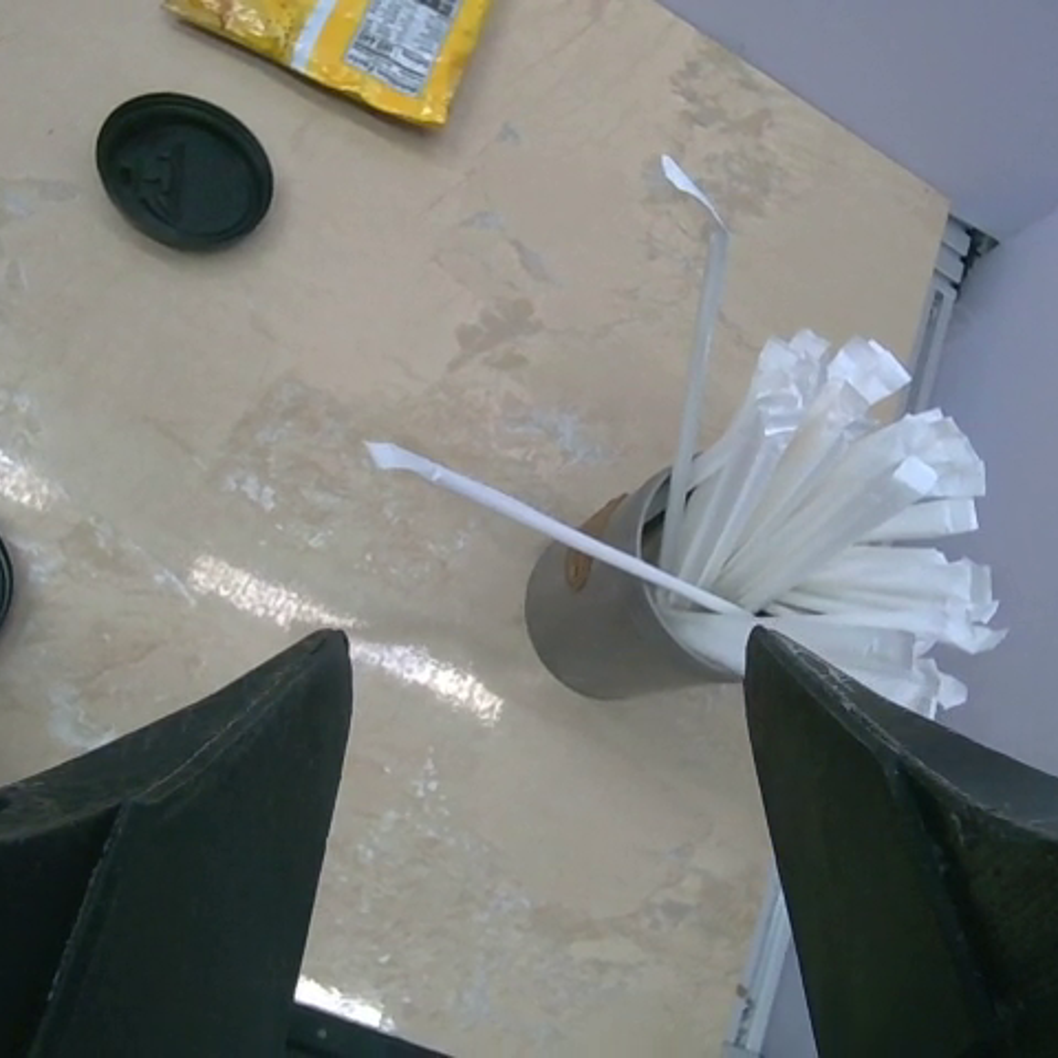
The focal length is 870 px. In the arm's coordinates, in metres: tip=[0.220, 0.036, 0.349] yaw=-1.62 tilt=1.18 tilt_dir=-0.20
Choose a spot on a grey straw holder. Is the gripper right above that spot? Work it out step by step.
Grey straw holder: pixel (616, 620)
Spot straight below the gripper: (342, 745)
Offset right in the image ≈ 0.108 m
Offset up in the image ≈ 0.052 m
Image right, in the arm's axes = (cos(yaw), sin(yaw)) = (cos(-1.62), sin(-1.62)) = (-0.049, -0.999)
Image up, in the arm's axes = (-sin(yaw), cos(yaw)) = (0.999, -0.049)
Move = offset right × image right + offset up × image up = 0.108 × (-0.049, -0.999) + 0.052 × (0.999, -0.049) = (0.047, -0.110) m
Goal = tip + move = (0.220, 0.036) + (0.047, -0.110) = (0.267, -0.074) m
Length of the move = √(0.047² + (-0.110)²) = 0.120 m
Lined up (within 0.02 m)? 0.120 ≥ 0.02, so no
